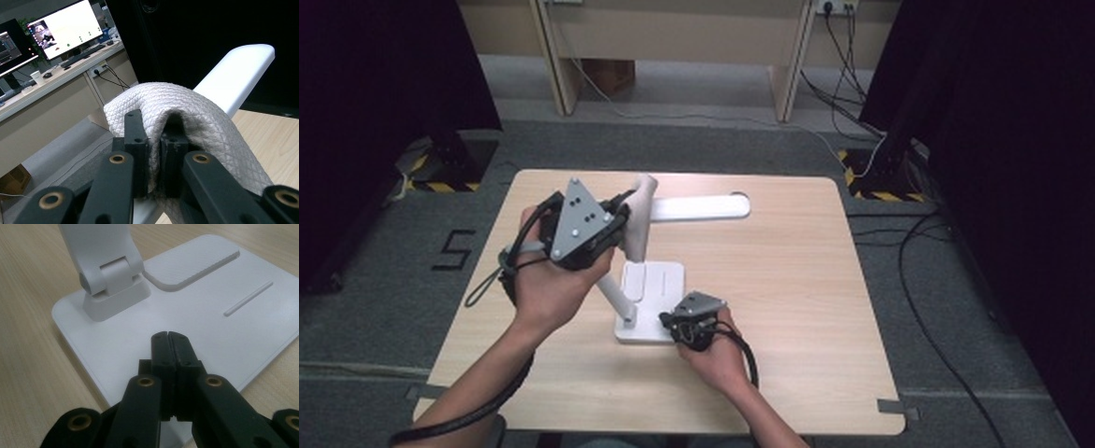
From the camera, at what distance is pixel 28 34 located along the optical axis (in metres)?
1.705

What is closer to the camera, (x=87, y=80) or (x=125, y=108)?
(x=125, y=108)

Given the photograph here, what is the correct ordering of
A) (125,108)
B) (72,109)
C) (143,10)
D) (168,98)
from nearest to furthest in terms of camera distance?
(168,98) < (125,108) < (143,10) < (72,109)

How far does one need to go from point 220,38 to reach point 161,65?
0.494m

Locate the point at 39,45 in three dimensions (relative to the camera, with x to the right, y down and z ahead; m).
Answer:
(-0.991, -0.605, 1.740)

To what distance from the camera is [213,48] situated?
1.328 meters

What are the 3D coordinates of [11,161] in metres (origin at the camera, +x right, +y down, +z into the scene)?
(-1.036, 0.370, 1.426)

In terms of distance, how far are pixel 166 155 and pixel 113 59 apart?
70.30 inches

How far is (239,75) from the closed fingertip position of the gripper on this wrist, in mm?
85

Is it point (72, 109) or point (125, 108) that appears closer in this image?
point (125, 108)

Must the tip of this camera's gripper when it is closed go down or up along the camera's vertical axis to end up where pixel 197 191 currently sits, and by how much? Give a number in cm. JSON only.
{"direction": "down", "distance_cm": 1.7}

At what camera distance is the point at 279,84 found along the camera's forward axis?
1.236 m

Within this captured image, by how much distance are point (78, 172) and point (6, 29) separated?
1.344 meters

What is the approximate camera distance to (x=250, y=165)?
9.0 centimetres

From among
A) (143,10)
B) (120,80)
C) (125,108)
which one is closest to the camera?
(125,108)

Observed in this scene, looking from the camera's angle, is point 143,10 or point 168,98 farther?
point 143,10

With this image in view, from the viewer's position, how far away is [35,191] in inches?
65.63

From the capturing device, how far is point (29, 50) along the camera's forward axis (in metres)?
1.720

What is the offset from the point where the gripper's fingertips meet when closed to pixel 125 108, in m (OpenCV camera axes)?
(-0.013, -0.010, 0.007)

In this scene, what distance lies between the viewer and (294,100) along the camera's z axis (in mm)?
1248

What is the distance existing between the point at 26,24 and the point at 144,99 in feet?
6.635

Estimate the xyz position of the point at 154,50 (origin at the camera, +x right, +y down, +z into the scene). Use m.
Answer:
(0.036, -0.463, 1.544)

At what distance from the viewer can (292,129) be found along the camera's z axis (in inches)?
19.68

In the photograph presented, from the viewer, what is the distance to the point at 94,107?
5.899 feet

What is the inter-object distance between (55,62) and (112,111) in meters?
2.089

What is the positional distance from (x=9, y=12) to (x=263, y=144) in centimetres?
533.1

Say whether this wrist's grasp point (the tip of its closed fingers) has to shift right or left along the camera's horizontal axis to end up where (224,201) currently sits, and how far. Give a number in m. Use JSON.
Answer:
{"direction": "right", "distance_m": 0.021}
